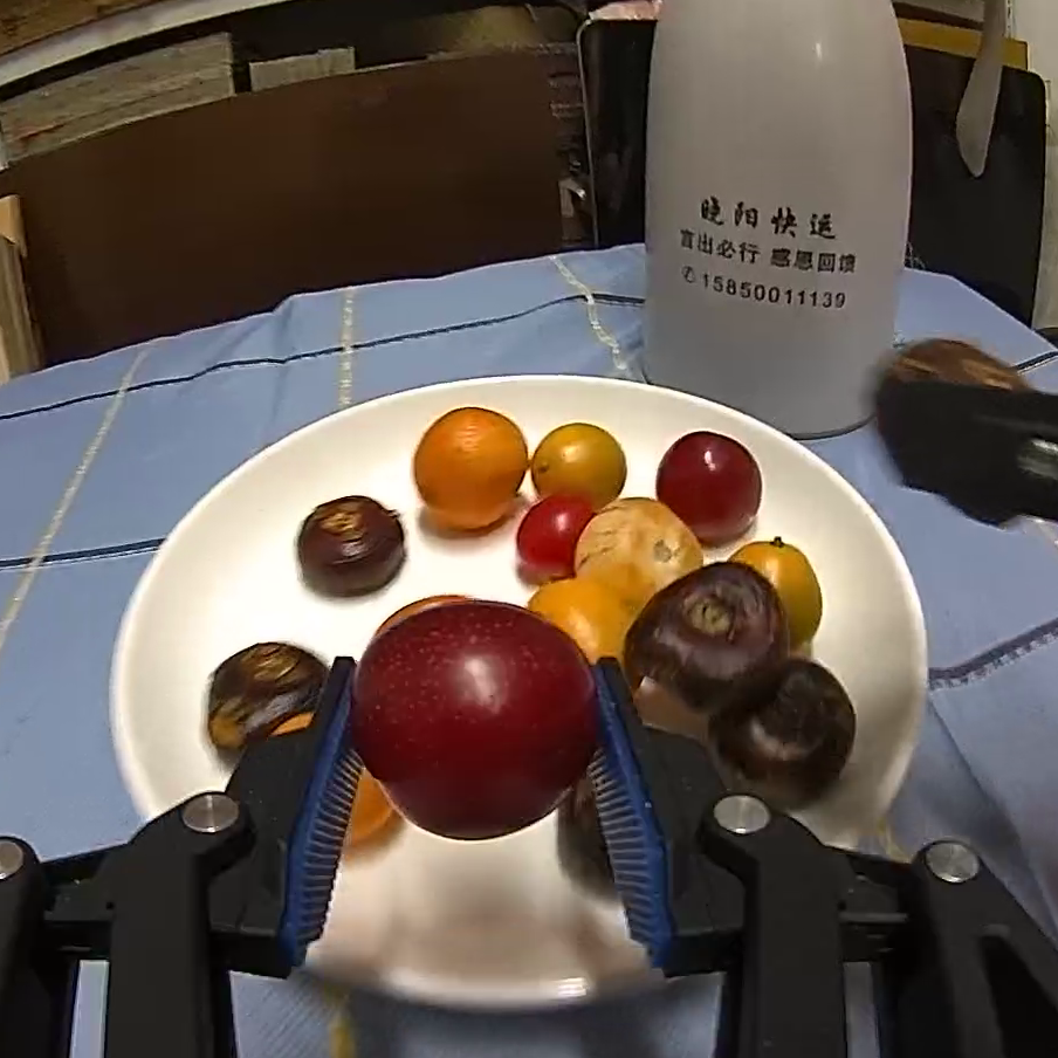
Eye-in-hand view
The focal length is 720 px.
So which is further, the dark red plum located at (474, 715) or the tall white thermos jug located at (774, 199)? The tall white thermos jug.
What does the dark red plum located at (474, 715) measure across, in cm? 3.6 cm.
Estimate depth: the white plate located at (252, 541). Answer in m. 0.270 m.
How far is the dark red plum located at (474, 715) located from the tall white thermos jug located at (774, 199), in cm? 26.6 cm.
